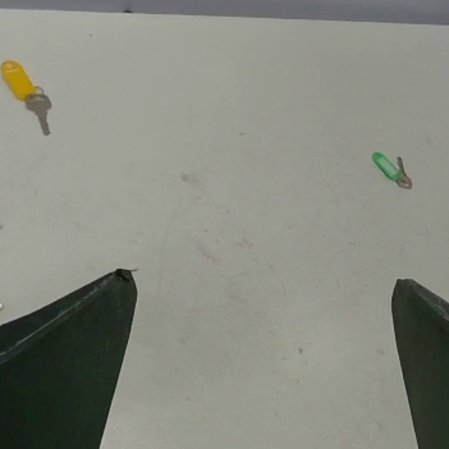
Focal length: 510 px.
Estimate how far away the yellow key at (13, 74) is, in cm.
54.9
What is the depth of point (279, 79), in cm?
69.2
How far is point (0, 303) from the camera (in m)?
0.43
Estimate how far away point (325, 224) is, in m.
0.60
